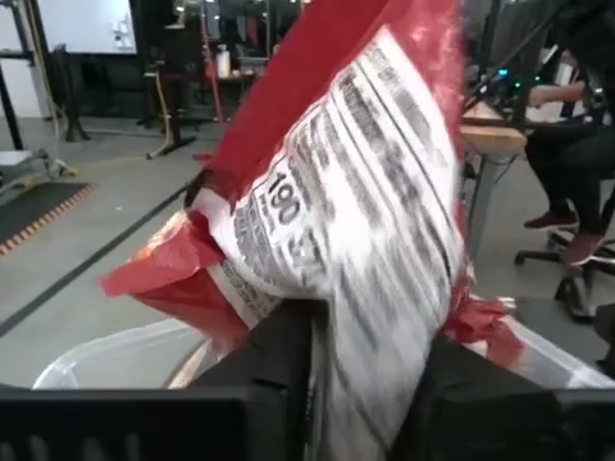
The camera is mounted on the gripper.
Could you estimate how far the red packet seen at (354, 219) is from the camera? Measure in centimeters. 8.1
Point (291, 363) closer than 10 centimetres to the lens? yes
At what distance from the camera does point (21, 170) appear? Measure in centimeters. 333.1
camera distance: point (600, 41) less than point (127, 165)? yes
I'd like the distance from the camera to point (341, 272). Measure in centimeters. 7.9
How do point (68, 240) and point (17, 332) compare, which is closer to the camera? point (17, 332)
Report the point-to-point distance between the red packet seen at (354, 219) and point (127, 165). Measure in centimeters. 420.2
